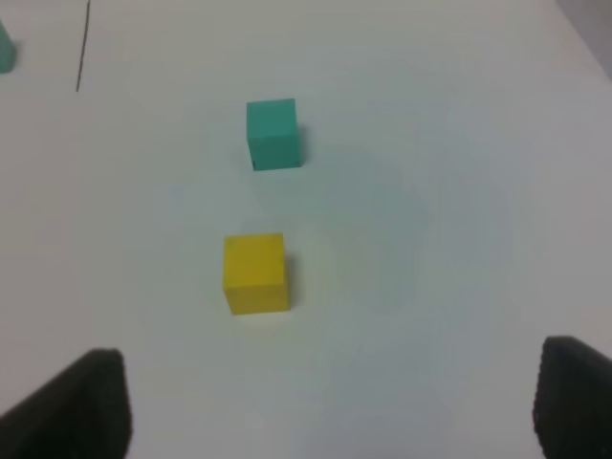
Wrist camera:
<question>Pixel (146, 254) is how far from the camera? Round it.</question>
<answer>42 cm</answer>
<question>Please give distance of pixel (146, 254) from pixel (84, 413). Round it.</question>
<answer>33 cm</answer>
<question>Estimate how far from the lens pixel (85, 445) is. Round it.</question>
<answer>10 cm</answer>
<question>please estimate depth for pixel (84, 413)
Round it.</question>
<answer>10 cm</answer>
<question>Which sits further from the lens, pixel (269, 139) or pixel (394, 396)?</question>
<answer>pixel (269, 139)</answer>
<question>What is the depth value of pixel (497, 307)? Round it.</question>
<answer>39 cm</answer>
<question>Quick one: depth of pixel (326, 395)? Round it.</question>
<answer>35 cm</answer>
